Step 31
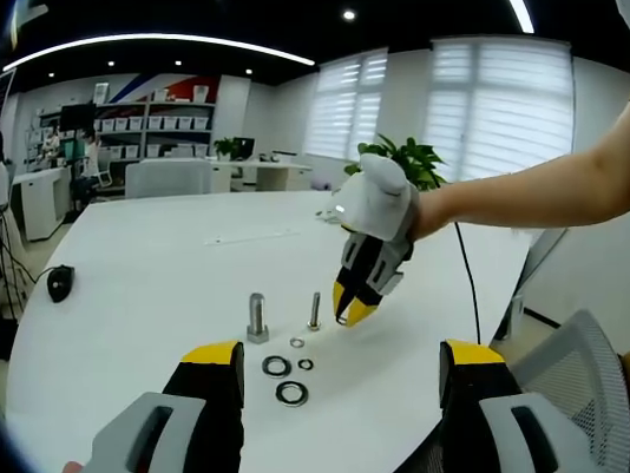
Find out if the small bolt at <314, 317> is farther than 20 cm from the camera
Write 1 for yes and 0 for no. 1
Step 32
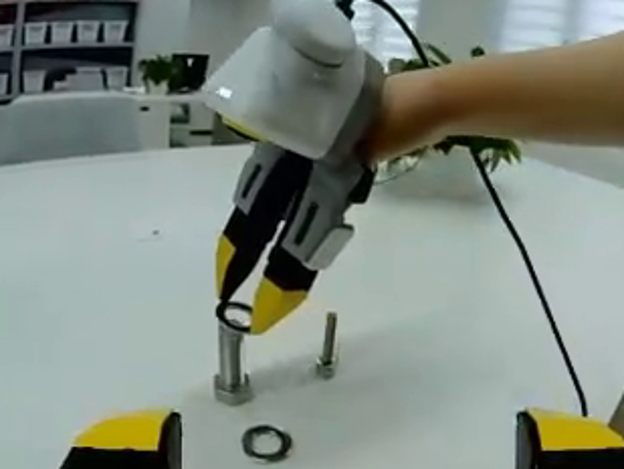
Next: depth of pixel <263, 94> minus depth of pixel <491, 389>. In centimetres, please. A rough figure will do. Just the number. -16
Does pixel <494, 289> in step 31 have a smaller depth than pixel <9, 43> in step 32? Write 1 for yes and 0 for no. 1
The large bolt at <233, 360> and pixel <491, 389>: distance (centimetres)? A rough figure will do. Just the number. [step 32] 23
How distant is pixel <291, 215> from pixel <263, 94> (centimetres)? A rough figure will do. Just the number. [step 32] 8
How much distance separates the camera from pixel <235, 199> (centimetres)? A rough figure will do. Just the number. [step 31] 105
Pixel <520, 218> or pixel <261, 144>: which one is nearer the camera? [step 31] pixel <520, 218>
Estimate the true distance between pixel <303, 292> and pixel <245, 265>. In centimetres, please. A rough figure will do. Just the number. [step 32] 5
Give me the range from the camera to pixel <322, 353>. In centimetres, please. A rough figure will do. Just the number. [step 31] 30
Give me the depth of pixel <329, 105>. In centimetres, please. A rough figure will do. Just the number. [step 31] 328
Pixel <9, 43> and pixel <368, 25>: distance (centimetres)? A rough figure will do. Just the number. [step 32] 304
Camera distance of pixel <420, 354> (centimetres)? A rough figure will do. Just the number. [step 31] 31
